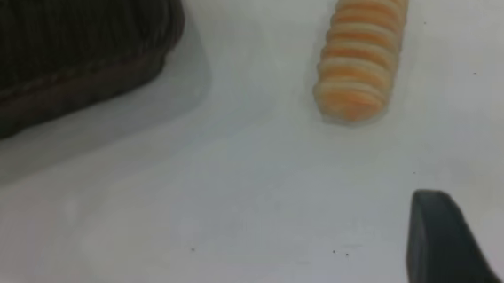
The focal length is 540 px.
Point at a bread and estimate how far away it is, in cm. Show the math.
Location: (358, 67)
Edge pixels: (327, 36), (398, 54)
Apparent size = √((398 − 327)² + (54 − 36)²) = 73 px
Real size ≈ 6.2 cm
Distance from the camera = focal length × real size / apparent size = 540 × 6.2 / 73 = 45.9 cm
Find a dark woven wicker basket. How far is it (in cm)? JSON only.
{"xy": [91, 14], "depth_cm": 50.4}
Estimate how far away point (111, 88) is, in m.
0.449
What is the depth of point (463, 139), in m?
0.440
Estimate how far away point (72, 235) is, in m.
0.420
